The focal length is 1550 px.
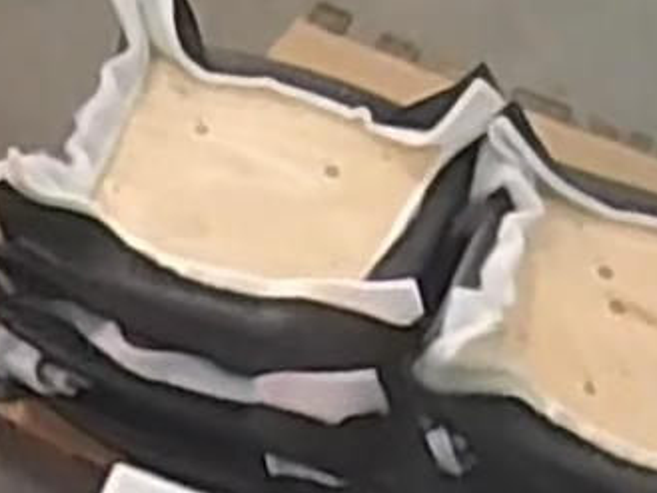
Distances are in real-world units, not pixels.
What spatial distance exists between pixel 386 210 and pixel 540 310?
22.5cm

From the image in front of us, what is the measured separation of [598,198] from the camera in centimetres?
191.6

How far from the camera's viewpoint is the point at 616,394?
1.705m

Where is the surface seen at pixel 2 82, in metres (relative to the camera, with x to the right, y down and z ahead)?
(-0.519, -0.261, 2.436)

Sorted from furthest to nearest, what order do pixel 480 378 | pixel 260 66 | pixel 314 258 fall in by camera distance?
pixel 260 66 → pixel 314 258 → pixel 480 378

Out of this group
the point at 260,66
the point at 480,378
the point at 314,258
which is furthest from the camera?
the point at 260,66

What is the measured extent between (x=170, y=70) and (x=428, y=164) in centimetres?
35.0

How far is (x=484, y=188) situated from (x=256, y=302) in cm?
34.3

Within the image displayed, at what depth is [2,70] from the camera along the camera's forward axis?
243.9cm

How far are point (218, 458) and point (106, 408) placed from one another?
0.144m

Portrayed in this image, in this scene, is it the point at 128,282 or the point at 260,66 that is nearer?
the point at 128,282

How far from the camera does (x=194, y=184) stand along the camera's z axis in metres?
1.830

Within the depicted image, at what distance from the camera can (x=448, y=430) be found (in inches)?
66.05

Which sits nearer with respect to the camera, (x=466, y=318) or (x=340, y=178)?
(x=466, y=318)

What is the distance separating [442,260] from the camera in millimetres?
1830

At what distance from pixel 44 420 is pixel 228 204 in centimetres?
36.4

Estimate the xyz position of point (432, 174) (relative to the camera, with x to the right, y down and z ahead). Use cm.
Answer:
(12.4, -8.7, 188.6)

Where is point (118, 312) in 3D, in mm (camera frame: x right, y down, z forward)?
(-238, 75, 1758)

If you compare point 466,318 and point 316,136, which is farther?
point 316,136

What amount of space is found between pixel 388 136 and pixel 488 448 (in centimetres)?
42.8

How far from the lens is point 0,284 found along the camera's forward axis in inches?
69.98

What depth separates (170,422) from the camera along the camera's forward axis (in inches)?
71.53

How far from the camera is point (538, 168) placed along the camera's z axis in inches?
74.45
